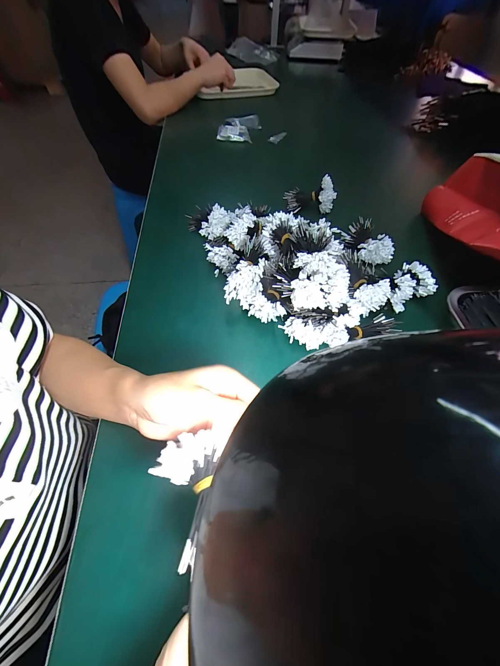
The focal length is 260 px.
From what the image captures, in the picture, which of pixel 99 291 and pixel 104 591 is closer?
pixel 104 591

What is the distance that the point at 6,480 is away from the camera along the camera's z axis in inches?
7.56

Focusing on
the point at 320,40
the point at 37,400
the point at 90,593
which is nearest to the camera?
the point at 90,593

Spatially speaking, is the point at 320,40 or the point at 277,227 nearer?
the point at 277,227

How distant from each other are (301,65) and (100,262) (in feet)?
5.294

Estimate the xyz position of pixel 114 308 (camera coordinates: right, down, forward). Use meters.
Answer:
(-0.293, -0.053, 0.555)

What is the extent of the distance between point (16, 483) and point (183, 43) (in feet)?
4.243

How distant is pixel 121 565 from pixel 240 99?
1.176m

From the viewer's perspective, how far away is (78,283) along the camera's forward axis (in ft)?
4.525

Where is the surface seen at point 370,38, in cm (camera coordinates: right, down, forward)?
(56.6, -138.9, 121.0)

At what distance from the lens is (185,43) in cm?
85.5

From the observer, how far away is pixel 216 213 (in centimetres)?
41.3

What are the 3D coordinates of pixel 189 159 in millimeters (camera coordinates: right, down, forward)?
(-190, -547, 807)

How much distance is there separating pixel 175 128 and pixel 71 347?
834 millimetres

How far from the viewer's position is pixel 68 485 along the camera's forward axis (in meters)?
0.275

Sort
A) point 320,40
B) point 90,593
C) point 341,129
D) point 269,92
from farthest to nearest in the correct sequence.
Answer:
point 320,40 > point 269,92 > point 341,129 > point 90,593

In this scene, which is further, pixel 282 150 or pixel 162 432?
pixel 282 150

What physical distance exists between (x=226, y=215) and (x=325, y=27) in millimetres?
1230

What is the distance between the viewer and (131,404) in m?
0.201

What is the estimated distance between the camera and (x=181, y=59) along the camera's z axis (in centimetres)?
91.3

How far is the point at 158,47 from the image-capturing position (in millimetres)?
978

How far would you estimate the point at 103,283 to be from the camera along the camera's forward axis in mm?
1370

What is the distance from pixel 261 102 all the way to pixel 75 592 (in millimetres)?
1206
